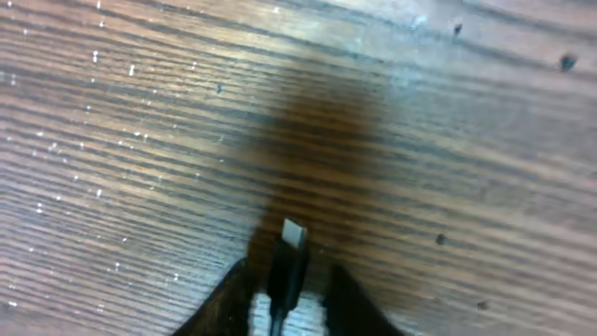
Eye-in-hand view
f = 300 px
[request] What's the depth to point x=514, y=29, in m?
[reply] 0.081 meters
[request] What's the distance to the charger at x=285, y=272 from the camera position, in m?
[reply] 0.097 meters
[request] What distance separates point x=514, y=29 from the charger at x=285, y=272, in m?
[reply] 0.096 meters
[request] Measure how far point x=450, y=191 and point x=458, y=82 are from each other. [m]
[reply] 0.032 meters
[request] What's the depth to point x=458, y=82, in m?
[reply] 0.085 meters
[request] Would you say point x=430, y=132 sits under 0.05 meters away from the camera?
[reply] no
